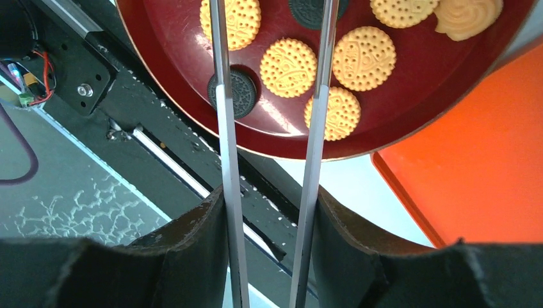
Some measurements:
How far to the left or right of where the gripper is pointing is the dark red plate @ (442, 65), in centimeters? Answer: 13.6 right
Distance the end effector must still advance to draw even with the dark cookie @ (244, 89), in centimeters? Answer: 11.6
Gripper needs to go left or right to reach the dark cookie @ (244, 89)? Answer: left
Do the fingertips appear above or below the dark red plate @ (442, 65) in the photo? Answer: below
